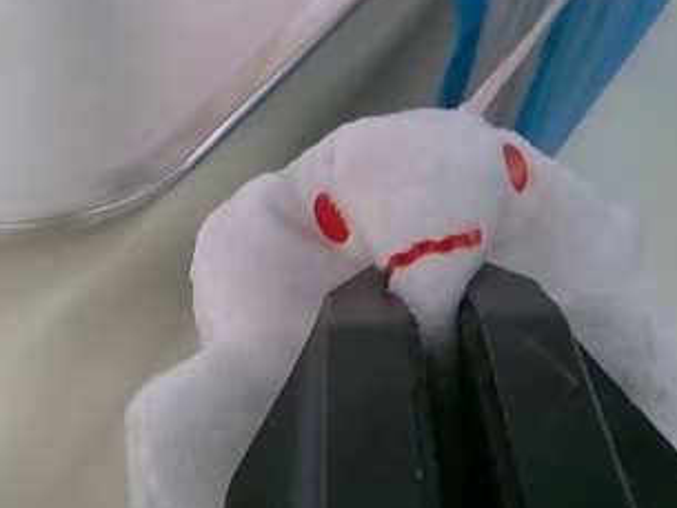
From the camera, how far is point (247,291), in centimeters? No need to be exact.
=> 10 centimeters
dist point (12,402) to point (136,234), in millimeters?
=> 48 millimeters
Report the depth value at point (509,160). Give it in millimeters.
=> 94 millimeters
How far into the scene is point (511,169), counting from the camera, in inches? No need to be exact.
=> 4 inches
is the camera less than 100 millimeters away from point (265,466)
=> Yes
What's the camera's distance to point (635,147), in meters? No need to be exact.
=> 0.24 meters
